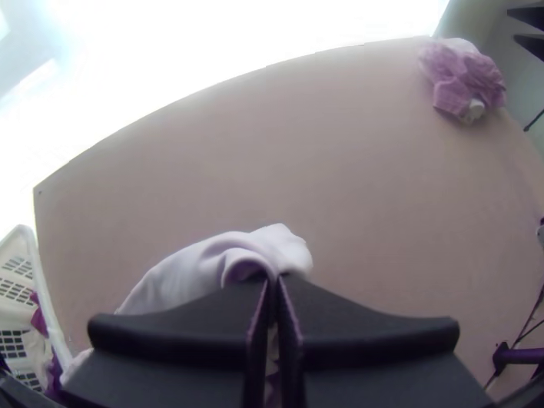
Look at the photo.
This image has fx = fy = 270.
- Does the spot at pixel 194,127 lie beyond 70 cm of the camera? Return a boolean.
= false
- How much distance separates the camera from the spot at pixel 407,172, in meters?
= 0.424
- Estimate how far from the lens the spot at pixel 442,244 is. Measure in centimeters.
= 37.1
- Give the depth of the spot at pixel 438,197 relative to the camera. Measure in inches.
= 16.0
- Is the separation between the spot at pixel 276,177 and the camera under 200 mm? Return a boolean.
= false
